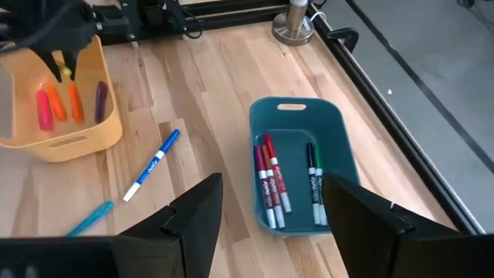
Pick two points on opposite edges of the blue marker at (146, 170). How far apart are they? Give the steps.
Physical size ≈ 13.5 cm
Edge pixels: (124, 200), (178, 131)
Apparent size = √((178 - 124)² + (200 - 131)²) = 88 px
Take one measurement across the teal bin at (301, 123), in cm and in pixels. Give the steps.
Physical size ≈ 20.9 cm
Edge pixels: (301, 98), (308, 234)
Apparent size = √((308 - 301)² + (234 - 98)²) = 136 px
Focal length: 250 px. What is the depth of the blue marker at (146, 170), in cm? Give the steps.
Depth = focal length · physical size / apparent size = 250 · 13.5 / 88 = 38.4 cm
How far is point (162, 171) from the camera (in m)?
0.396
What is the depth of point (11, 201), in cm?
35.0
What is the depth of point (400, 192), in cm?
42.2
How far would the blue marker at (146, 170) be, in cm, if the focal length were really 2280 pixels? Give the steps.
Depth = focal length · physical size / apparent size = 2280 · 13.5 / 88 = 349.8 cm
